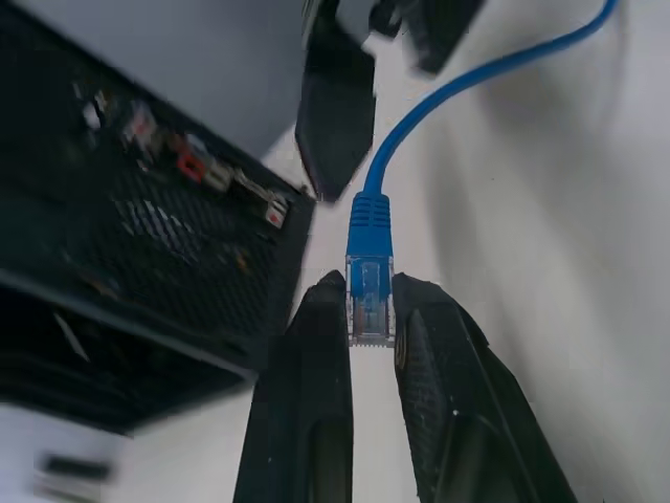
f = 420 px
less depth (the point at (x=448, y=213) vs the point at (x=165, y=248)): point at (x=448, y=213)
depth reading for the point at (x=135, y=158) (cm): 29
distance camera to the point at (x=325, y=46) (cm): 15
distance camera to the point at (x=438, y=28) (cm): 12
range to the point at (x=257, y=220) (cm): 34
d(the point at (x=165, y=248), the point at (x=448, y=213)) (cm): 19
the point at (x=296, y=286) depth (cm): 34
